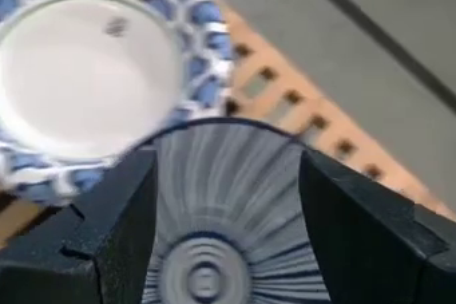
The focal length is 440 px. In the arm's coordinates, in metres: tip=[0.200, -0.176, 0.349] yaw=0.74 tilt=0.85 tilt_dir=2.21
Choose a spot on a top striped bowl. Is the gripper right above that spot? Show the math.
Top striped bowl: at (207, 261)
Spot straight below the gripper: (199, 237)
Error right in the picture ≈ 0.004 m
Error up in the picture ≈ -0.009 m
Picture right, in the arm's axes = (cos(yaw), sin(yaw)) = (cos(0.74), sin(0.74)) = (0.738, 0.674)
Picture up, in the arm's axes = (-sin(yaw), cos(yaw)) = (-0.674, 0.738)
Move = error right × picture right + error up × picture up = 0.004 × (0.738, 0.674) + (-0.009) × (-0.674, 0.738) = (0.009, -0.004) m
New position = tip + move = (0.200, -0.176) + (0.009, -0.004) = (0.209, -0.180) m
Length of the move = √(0.009² + (-0.004)²) = 0.010 m
Lined up (within 0.02 m)? 0.010 < 0.02, so yes
